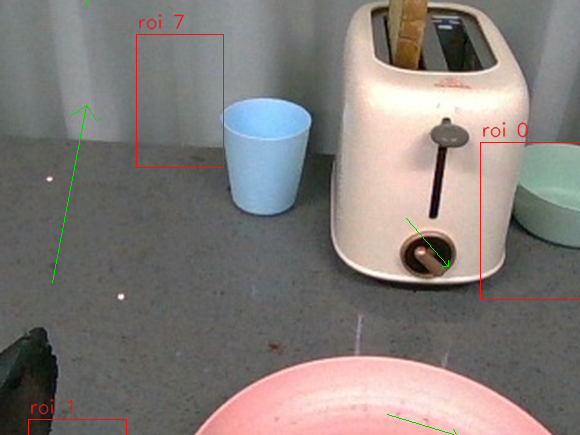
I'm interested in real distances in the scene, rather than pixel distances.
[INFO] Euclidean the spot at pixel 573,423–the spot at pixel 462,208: 0.156 meters
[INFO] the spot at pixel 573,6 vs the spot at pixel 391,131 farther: The spot at pixel 573,6
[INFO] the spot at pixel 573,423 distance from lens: 0.456 meters
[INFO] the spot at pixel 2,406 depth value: 0.082 meters
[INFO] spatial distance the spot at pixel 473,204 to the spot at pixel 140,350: 0.251 meters
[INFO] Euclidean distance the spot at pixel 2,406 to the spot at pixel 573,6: 0.661 meters
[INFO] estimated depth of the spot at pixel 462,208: 0.509 meters
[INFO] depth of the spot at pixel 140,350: 0.495 meters
